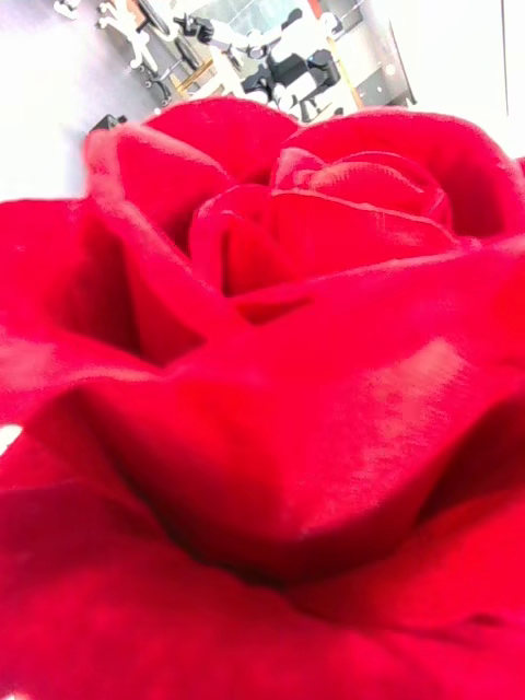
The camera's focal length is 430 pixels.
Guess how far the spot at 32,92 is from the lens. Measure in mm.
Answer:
It's about 2365 mm away.
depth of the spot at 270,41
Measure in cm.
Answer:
238.1 cm from the camera.
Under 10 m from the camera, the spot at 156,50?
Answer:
yes
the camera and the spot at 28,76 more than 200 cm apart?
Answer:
yes
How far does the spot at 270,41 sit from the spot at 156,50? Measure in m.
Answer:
It comes to 2.829 m.
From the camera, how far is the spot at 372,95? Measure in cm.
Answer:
Somewhere near 566.9 cm.
